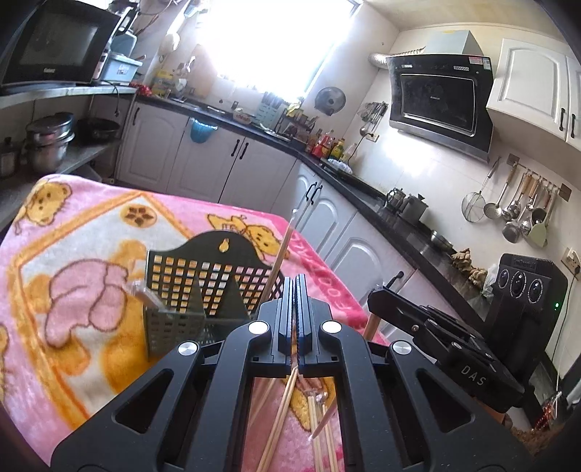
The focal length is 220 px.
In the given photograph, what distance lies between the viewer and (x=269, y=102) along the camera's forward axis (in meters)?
1.766

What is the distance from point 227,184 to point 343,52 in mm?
1737

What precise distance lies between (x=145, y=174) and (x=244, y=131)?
758 mm

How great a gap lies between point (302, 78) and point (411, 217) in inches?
65.17

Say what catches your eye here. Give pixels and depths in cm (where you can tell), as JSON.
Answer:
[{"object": "dark perforated utensil caddy", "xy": [203, 291]}, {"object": "pink bear-print blanket", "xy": [73, 254]}, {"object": "loose chopsticks", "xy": [314, 417], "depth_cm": 22.9}, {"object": "thin bare chopstick", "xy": [278, 414], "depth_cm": 21.8}]

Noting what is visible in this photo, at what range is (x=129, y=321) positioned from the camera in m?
0.228

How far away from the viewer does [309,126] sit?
74.54 inches

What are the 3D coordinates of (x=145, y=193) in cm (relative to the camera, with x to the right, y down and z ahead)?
(-38.2, -10.0, 49.6)

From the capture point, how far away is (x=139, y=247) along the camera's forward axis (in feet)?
1.137

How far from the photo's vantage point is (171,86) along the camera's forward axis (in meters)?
1.275

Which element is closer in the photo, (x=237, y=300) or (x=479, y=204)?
(x=237, y=300)

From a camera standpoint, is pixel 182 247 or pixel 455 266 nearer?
pixel 182 247

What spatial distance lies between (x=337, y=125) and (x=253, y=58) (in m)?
1.053

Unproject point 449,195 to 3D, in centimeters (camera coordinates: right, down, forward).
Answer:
(91.2, -20.7, 103.4)

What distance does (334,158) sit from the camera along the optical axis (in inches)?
74.54

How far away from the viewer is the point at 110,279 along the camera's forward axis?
0.847 feet

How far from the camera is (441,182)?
109.5 cm

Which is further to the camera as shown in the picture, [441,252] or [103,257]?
[441,252]
